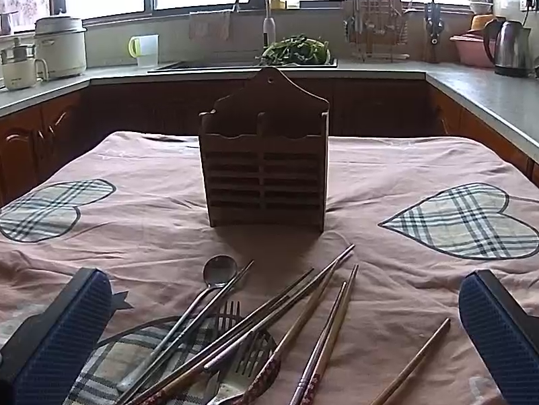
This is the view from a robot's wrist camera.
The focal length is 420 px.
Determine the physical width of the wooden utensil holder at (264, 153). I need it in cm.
It measures about 14.7 cm.
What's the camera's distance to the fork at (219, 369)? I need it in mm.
About 274 mm from the camera.
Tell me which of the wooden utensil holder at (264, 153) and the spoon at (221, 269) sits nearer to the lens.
The spoon is in front.
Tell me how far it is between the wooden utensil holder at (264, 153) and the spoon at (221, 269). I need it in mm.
Close to 139 mm.
